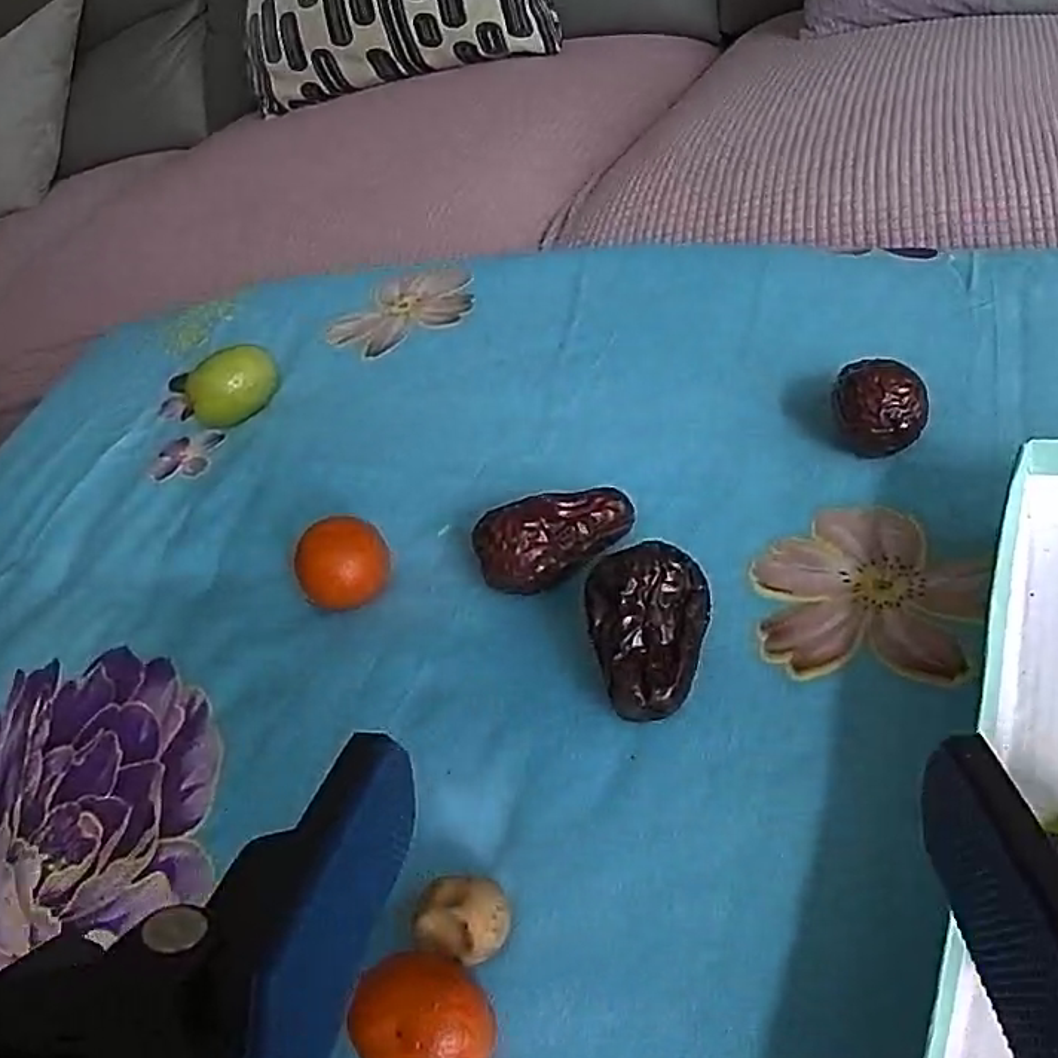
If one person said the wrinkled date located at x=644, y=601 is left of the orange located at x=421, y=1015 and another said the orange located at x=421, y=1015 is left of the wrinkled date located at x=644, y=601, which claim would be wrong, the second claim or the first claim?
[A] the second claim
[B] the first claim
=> [B] the first claim
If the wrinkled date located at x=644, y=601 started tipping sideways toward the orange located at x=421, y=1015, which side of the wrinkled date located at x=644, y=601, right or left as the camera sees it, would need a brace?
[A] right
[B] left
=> [B] left
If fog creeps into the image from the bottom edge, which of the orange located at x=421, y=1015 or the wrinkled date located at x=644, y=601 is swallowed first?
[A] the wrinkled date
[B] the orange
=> [B] the orange
